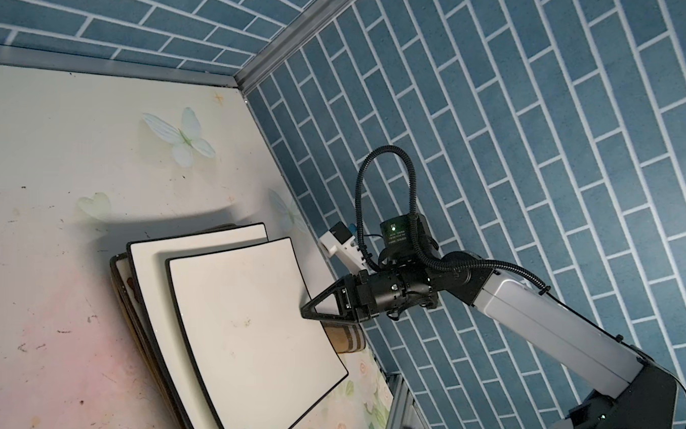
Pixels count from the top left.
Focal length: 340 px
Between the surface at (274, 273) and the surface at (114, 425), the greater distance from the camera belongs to the surface at (274, 273).
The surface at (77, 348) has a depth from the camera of 283 millimeters.
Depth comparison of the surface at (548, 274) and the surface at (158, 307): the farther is the surface at (548, 274).
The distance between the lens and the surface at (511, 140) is 627 millimeters.
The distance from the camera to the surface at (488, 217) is 668 millimeters.
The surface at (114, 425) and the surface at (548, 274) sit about 702 millimeters from each other.
